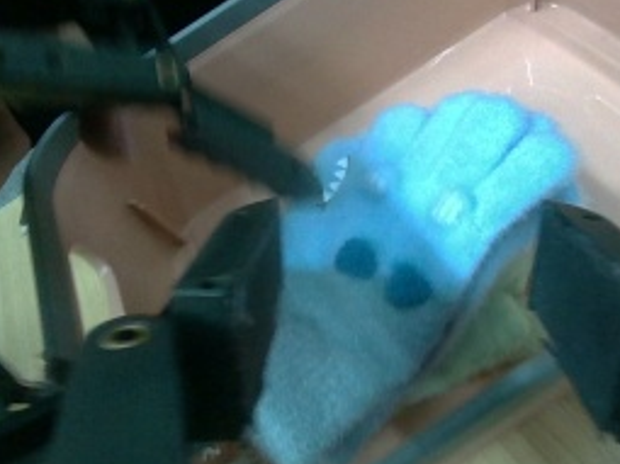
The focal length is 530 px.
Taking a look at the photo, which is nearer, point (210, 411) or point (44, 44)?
point (210, 411)

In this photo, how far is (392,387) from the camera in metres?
0.14

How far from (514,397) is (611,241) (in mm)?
46

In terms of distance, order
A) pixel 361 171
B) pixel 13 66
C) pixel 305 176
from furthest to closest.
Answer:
pixel 361 171 → pixel 305 176 → pixel 13 66

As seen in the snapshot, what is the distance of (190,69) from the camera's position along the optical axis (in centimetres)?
23.6

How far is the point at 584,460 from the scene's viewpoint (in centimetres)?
17.0

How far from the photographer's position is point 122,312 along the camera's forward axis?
0.21m

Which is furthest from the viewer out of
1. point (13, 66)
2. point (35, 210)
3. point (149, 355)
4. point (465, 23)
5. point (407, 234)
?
point (465, 23)

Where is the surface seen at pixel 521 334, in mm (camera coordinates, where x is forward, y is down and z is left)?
(166, 33, -69)

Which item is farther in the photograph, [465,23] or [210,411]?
[465,23]

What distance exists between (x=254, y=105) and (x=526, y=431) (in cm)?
18.4

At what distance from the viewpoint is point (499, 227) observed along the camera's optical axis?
0.479 feet

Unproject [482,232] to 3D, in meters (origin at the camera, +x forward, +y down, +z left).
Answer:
(0.147, 0.000, -0.049)

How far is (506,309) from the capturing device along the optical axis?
0.16 metres

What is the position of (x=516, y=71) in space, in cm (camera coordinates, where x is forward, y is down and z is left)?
(25.6, -8.1, -10.5)

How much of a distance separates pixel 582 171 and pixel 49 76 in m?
0.20

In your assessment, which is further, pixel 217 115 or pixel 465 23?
pixel 465 23

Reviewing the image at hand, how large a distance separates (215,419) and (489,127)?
0.12 metres

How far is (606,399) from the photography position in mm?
74

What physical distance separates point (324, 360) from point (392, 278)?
0.100ft

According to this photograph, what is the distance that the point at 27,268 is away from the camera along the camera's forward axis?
329 mm

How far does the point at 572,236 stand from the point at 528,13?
232mm

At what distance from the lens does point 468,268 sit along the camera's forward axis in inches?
5.75
